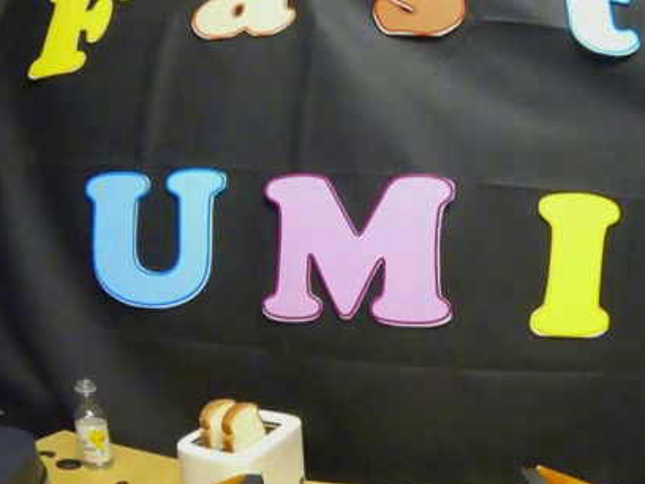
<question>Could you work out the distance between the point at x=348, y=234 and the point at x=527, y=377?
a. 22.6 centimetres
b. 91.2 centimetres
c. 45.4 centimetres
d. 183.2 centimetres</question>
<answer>c. 45.4 centimetres</answer>
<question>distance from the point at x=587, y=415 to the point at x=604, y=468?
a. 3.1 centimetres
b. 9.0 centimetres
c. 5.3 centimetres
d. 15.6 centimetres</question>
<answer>d. 15.6 centimetres</answer>
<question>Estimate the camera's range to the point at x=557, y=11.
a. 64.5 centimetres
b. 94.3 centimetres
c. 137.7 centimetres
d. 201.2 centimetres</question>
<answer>b. 94.3 centimetres</answer>
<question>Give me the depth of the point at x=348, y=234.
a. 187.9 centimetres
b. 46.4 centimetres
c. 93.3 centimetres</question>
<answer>c. 93.3 centimetres</answer>
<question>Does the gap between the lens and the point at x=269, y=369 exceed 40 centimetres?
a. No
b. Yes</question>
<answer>b. Yes</answer>
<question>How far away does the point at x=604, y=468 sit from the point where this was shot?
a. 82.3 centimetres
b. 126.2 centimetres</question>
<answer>a. 82.3 centimetres</answer>
